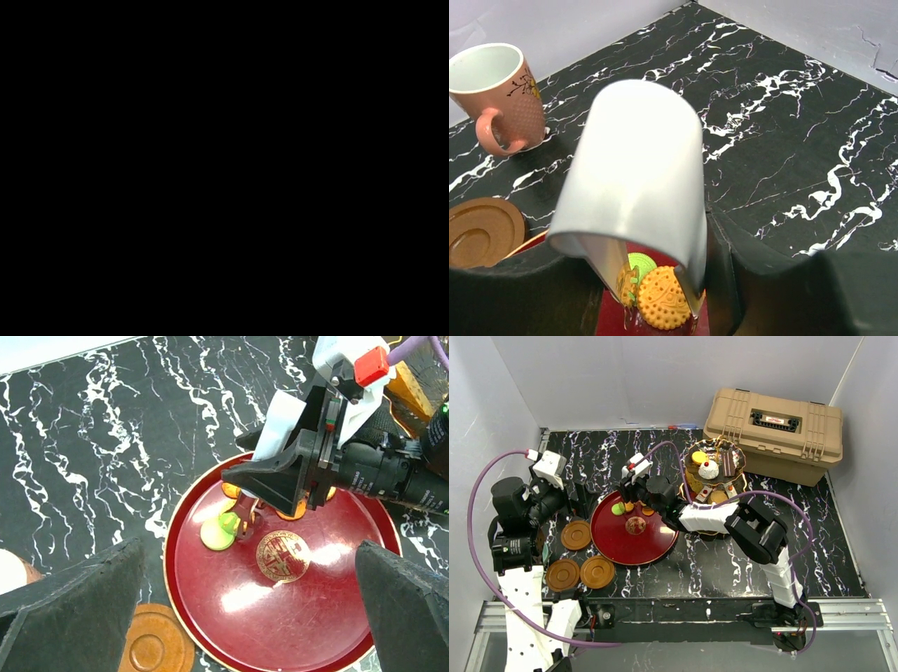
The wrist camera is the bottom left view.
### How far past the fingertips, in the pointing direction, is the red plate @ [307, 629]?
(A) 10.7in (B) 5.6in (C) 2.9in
C

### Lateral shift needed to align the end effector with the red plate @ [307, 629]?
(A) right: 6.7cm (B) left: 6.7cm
A

